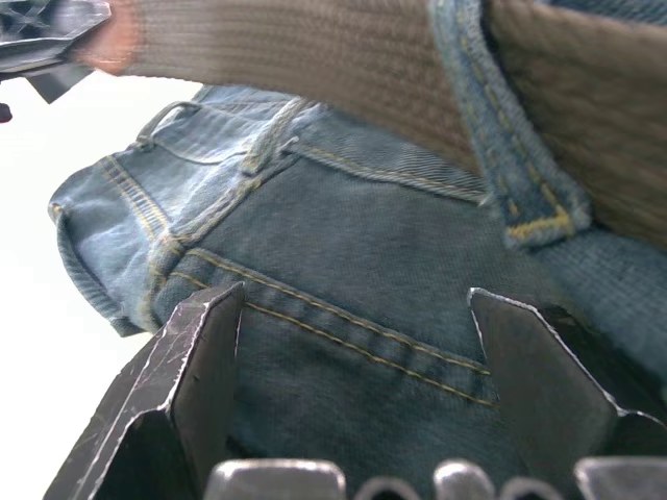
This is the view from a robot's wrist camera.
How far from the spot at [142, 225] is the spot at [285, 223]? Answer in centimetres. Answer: 8.3 centimetres
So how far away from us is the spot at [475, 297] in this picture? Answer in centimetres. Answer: 10.0 centimetres
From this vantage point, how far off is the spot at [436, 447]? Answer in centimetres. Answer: 9.3 centimetres
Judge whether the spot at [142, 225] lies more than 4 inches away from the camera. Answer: Yes
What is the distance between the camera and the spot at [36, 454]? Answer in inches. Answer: 5.9 inches
